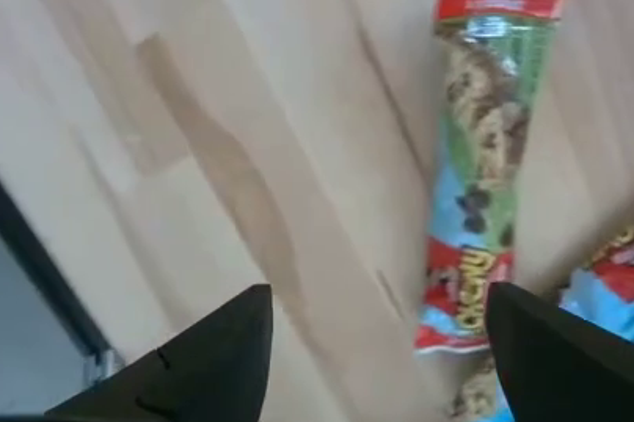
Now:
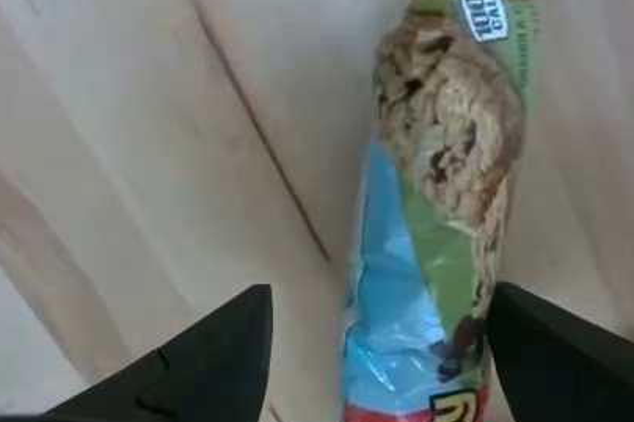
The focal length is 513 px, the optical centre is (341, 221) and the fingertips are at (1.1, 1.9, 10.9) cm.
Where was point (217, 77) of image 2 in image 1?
[365, 66]
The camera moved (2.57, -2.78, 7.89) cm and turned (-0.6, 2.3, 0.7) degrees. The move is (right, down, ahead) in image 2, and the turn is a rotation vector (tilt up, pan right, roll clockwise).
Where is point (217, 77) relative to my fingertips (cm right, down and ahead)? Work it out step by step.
Match in image 1: (365, 66)
Lens distortion: small
With the camera's turn undone = (365, 66) rotated by (0.6, -2.3, -0.7) degrees = (343, 60)
Shift in x = 343 - 217 = 126 px
Pixels from centre = 343 - 341 = 2 px
Depth = (focal length × move right - pixels from centre × move ahead) / shift = (513 × 2.57 - 2 × 7.89) / 126 = (1318.41 - 15.78) / 126 = 1302.63 / 126 = 10.3 cm
Right of the camera = (x - centre x) × depth / focal length = (217 - 341) × 10.3 / 513 = -2.5 cm
Down from the camera = (y - centre y) × depth / focal length = (77 - 221) × 10.3 / 513 = -2.9 cm
Offset = (right, down, depth) - fingertips = (-2.5, -2.9, 10.3) - (1.1, 1.9, 10.9) = (-3.6, -4.8, -0.6) cm
Is that point where the fingertips would close? no
